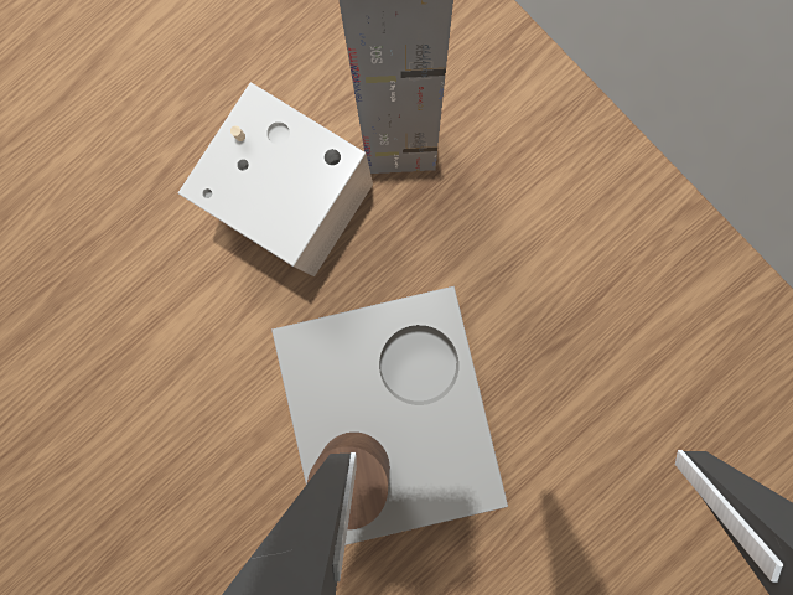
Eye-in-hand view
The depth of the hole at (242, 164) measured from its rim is 9mm.
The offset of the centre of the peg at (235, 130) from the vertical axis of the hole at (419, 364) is 169mm.
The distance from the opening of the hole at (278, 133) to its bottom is 4mm.
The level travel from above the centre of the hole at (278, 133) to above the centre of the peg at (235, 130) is 22mm.
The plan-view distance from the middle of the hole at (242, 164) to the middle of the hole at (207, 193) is 26mm.
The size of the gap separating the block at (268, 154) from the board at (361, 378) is 30mm.
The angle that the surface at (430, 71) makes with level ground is 78°.
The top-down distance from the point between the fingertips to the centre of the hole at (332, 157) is 148mm.
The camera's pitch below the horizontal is 87°.
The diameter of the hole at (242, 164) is 7mm.
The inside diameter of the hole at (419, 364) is 52mm.
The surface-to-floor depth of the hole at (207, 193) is 4mm.
